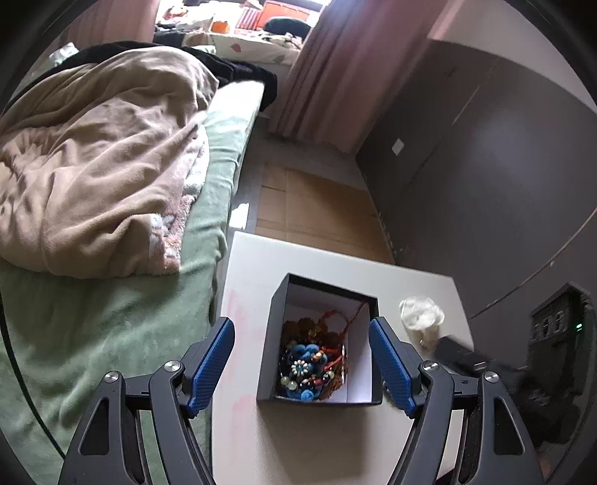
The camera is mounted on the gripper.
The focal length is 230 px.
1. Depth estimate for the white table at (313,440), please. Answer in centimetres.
17.8 centimetres.
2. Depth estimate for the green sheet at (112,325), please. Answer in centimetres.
16.9 centimetres.
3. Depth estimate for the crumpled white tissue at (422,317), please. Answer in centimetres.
30.1 centimetres.
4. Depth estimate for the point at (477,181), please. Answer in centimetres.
65.8 centimetres.
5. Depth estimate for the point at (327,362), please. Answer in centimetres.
20.6 centimetres.
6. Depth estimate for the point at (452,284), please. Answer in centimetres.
40.8 centimetres.
